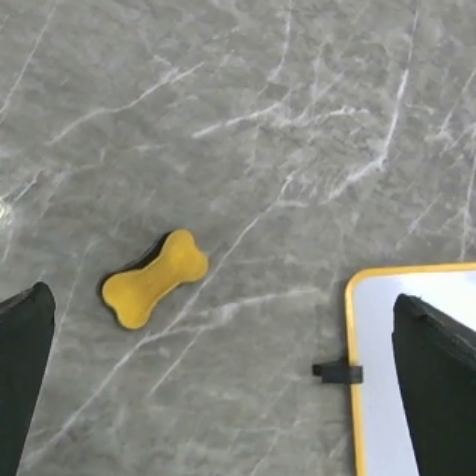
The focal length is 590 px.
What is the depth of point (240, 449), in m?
0.430
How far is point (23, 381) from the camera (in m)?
0.132
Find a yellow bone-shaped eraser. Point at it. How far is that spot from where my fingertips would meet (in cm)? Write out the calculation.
Where the fingertips would meet: at (221, 304), depth ≈ 14.9 cm
Yellow bone-shaped eraser: at (175, 261), depth ≈ 39.5 cm
Forward = object depth − fingertip depth = 39.5 − 14.9 = 24.6 cm
Right of the fingertips ≈ -4.0 cm
Down from the fingertips ≈ 0.0 cm
Straight-line distance = √(forward² + right² + down²) = √(24.6² + (-4.0)² + 0.0²) = 24.9 cm
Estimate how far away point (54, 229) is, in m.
0.377
